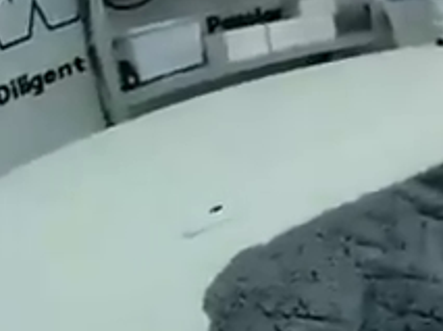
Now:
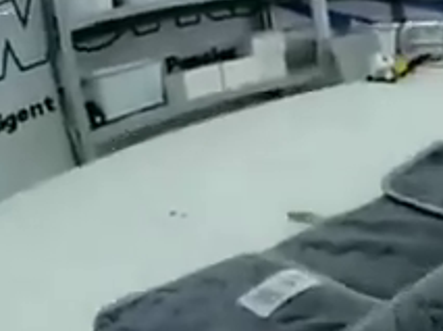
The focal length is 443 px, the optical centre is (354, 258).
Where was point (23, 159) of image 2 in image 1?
[50, 120]
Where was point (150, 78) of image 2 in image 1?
[189, 37]
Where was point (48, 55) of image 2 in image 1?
[79, 13]
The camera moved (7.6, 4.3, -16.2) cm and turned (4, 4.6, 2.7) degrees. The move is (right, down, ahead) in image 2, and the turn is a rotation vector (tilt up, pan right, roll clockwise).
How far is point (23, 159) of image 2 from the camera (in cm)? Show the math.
Match in image 1: (50, 120)
Lens distortion: too large to triangulate
Depth ≈ 196.1 cm
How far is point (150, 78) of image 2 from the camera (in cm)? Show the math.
Match in image 1: (189, 37)
Lens distortion: too large to triangulate
Depth ≈ 209.1 cm
